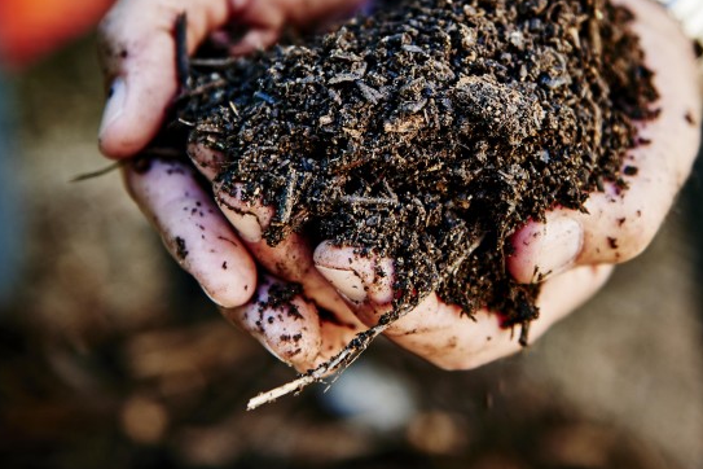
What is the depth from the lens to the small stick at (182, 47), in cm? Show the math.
Opposite edges: (179, 13), (184, 87)
Real span across the view ≈ 2.0 cm
Apparent span = √((184 - 179)² + (87 - 13)²) = 74 px
Focal length ≈ 1500 px
Depth = focal length × real span / apparent span = 1500 × 2.0 / 74 = 40.5 cm
